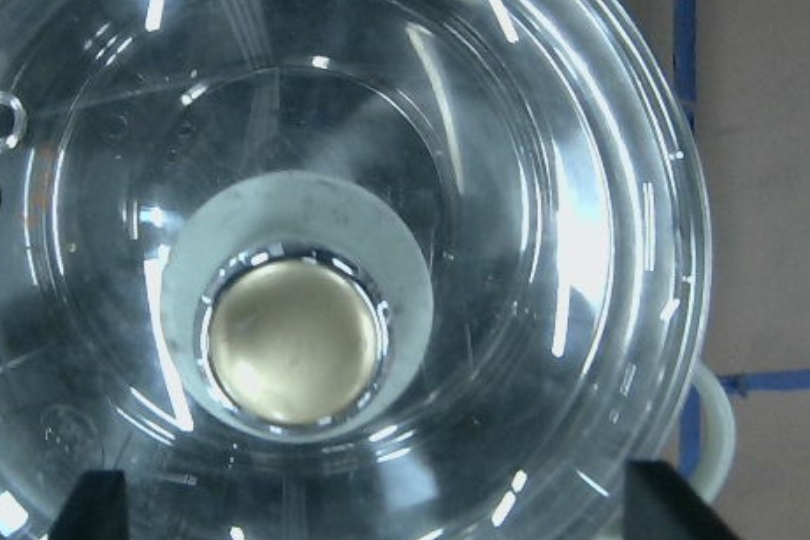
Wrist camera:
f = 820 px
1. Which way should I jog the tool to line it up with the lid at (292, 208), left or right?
Left.
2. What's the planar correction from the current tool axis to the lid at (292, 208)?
Left 1.6 centimetres, up 4.8 centimetres.
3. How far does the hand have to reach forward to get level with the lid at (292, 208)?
Around 4.3 centimetres.
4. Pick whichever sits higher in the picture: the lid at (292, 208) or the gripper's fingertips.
The lid at (292, 208).
